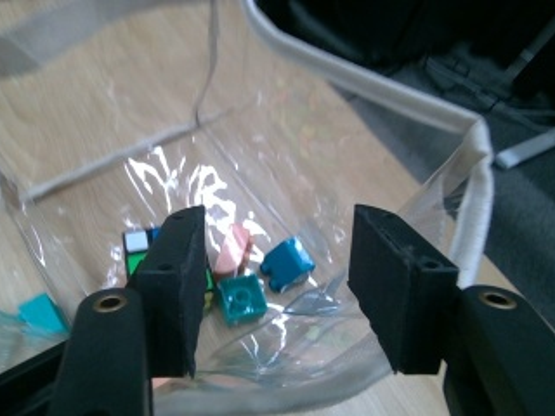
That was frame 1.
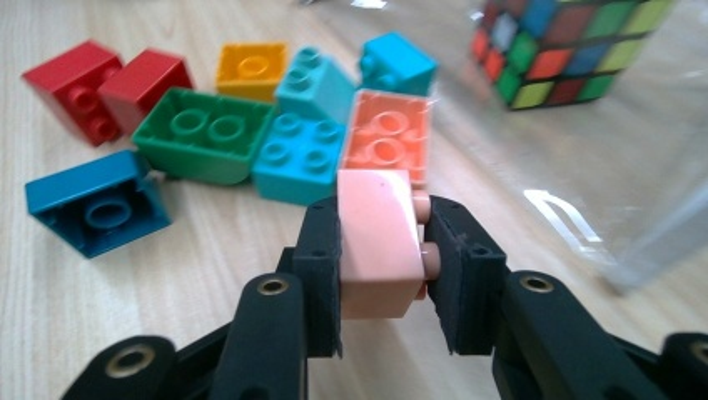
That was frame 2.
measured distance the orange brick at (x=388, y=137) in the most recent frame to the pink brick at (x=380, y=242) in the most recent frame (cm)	6.8
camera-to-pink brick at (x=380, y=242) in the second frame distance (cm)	9.0
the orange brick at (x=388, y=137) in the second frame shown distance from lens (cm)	14.7
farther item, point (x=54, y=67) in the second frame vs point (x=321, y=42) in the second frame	point (x=321, y=42) in the second frame
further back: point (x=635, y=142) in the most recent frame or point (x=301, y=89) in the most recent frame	point (x=635, y=142) in the most recent frame
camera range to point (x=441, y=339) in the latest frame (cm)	12.3
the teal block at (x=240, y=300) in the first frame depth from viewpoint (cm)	28.9
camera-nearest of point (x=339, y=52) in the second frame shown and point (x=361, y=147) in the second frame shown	point (x=361, y=147) in the second frame shown
